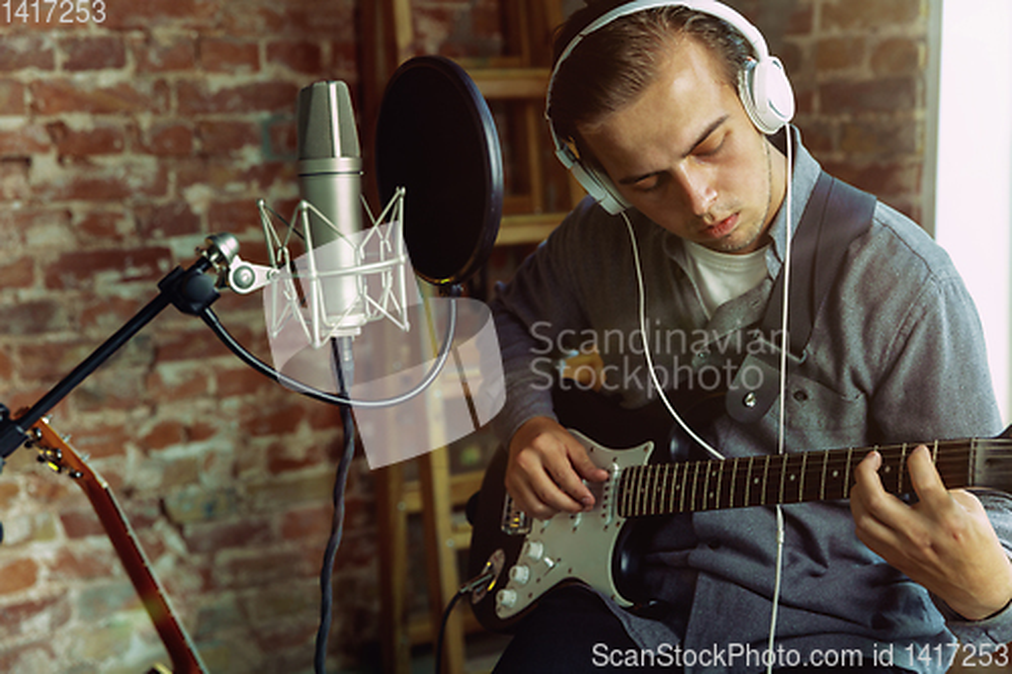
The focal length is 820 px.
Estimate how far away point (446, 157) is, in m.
0.792
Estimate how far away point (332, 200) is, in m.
0.737
